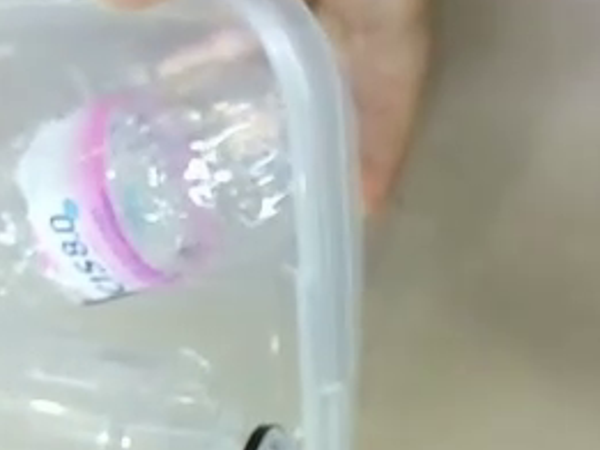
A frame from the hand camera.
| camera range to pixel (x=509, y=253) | 33 cm |
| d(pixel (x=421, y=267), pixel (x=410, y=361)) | 4 cm |
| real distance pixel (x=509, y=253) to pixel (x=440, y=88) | 7 cm |
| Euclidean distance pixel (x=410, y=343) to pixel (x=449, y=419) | 4 cm |
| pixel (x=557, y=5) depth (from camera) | 31 cm |
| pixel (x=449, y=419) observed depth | 34 cm |
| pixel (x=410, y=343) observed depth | 34 cm |
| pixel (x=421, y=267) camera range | 34 cm |
